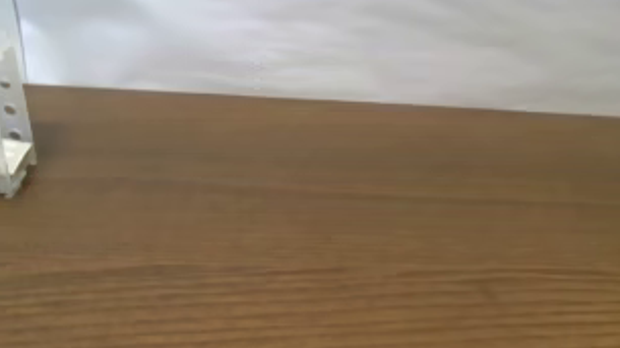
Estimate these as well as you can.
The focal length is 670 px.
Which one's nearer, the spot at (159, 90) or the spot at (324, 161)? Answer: the spot at (324, 161)
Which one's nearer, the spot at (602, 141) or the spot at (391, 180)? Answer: the spot at (391, 180)
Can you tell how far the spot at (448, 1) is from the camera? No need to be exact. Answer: 59 centimetres
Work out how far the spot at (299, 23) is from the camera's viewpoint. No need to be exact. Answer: 60 centimetres
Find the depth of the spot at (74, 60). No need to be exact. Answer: 62 centimetres
